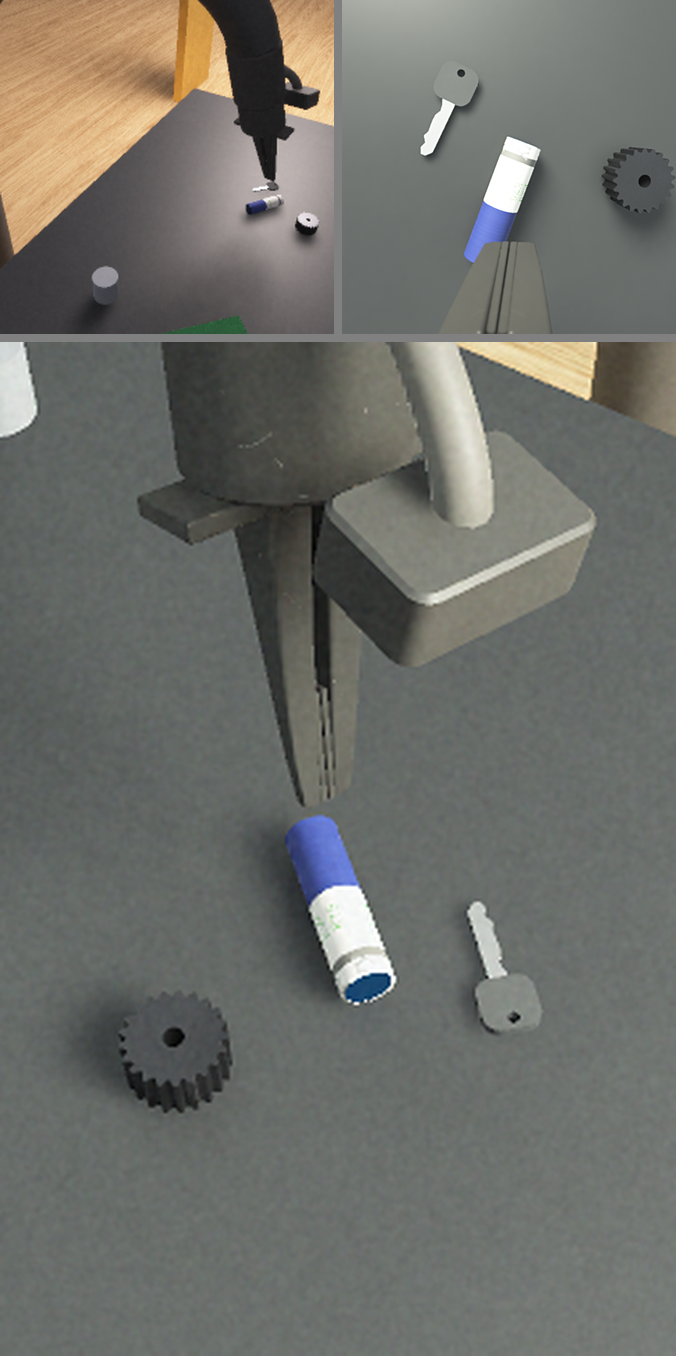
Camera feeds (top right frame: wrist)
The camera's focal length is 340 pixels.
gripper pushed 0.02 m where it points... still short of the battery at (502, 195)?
Yep

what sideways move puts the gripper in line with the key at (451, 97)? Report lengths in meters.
0.034 m to the left to line up with the key at (451, 97).

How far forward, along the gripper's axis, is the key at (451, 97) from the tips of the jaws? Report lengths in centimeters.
About 7.0 cm along the axis.

